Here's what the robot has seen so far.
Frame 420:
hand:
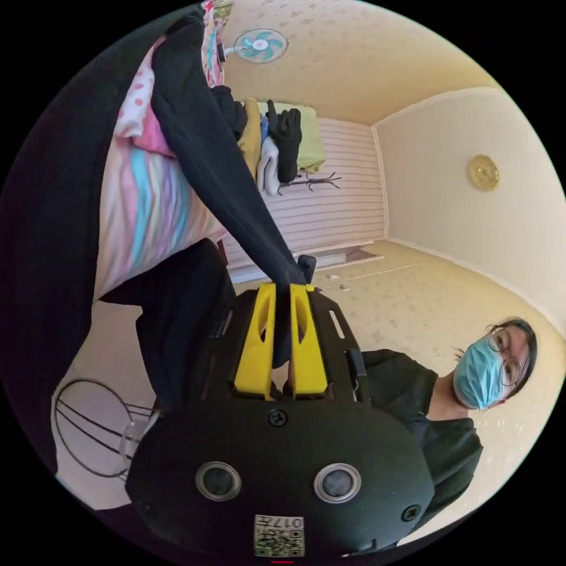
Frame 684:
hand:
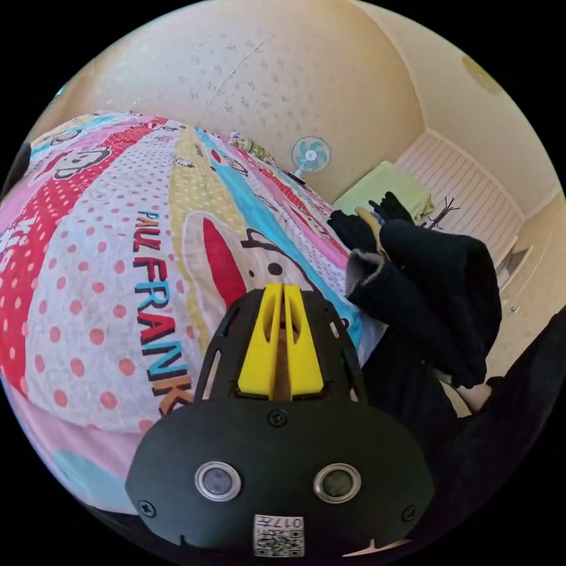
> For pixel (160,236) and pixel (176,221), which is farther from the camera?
Between pixel (160,236) and pixel (176,221), the object deeper in the scene is pixel (176,221).
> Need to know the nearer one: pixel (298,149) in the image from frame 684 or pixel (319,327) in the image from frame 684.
Between pixel (298,149) in the image from frame 684 and pixel (319,327) in the image from frame 684, the one that comes first in depth is pixel (319,327) in the image from frame 684.
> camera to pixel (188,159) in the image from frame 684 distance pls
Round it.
From where the picture was taken, pixel (188,159) in the image from frame 684 is about 0.3 m away.
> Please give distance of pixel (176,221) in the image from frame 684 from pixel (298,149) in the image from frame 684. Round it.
The distance separating pixel (176,221) in the image from frame 684 and pixel (298,149) in the image from frame 684 is roughly 1.6 m.
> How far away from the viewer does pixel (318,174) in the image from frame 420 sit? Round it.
Pixel (318,174) in the image from frame 420 sits 2.0 m from the camera.
